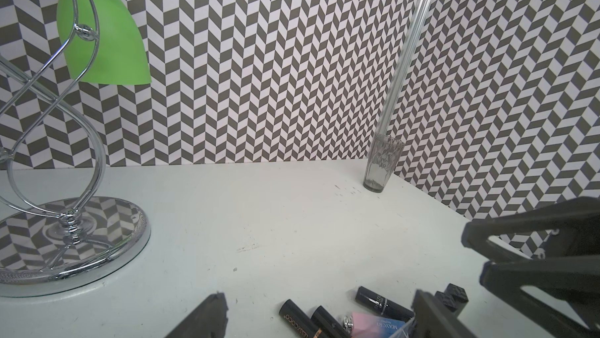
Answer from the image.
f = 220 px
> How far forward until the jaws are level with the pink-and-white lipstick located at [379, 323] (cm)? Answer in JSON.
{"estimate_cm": 10.2}
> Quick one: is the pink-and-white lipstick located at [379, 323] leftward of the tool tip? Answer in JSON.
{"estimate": false}
